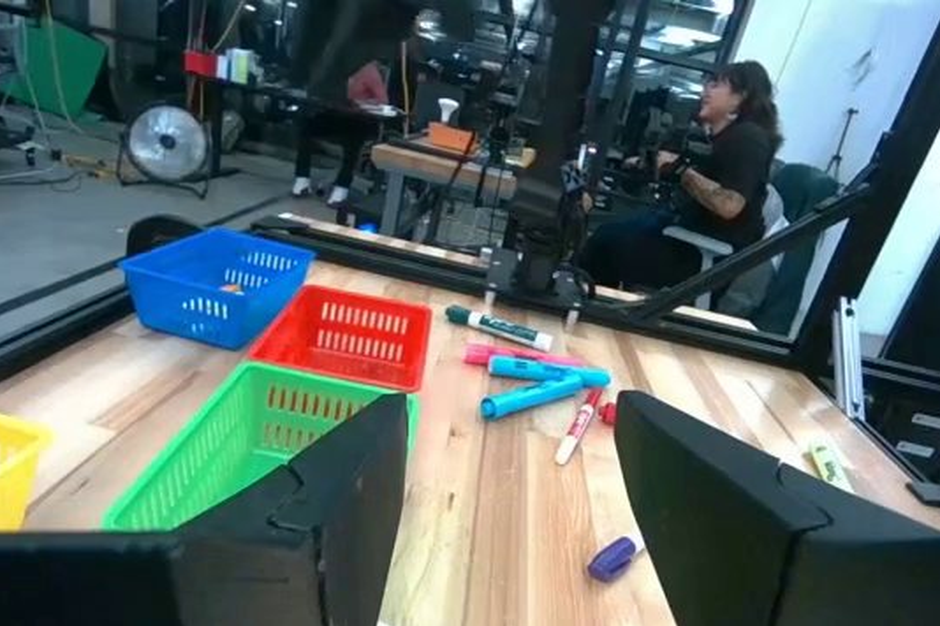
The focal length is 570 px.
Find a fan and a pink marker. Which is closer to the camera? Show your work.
Fan: pixel (166, 143), depth: about 354.2 cm
Pink marker: pixel (479, 352), depth: about 56.1 cm
Compare the depths: 56.1 < 354.2
Closer: pink marker
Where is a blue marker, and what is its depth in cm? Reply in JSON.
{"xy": [514, 401], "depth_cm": 47.4}
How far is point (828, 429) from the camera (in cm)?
57.9
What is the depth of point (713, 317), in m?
0.802
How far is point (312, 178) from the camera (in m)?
4.026
